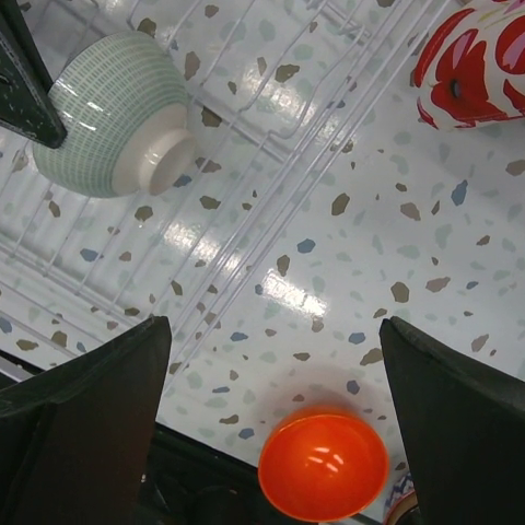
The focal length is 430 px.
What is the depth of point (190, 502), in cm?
41.7
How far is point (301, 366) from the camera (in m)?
0.408
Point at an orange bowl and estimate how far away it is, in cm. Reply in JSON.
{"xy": [324, 459], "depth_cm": 40.8}
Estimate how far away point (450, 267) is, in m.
0.385
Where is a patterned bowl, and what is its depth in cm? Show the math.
Location: (119, 97)
Edge pixels: (106, 37), (117, 195)
Apparent span = √((117 − 106)² + (195 − 37)²) = 158 px
Actual span ≈ 8.7 cm
Distance = focal length × actual span / apparent span = 430 × 8.7 / 158 = 23.7 cm
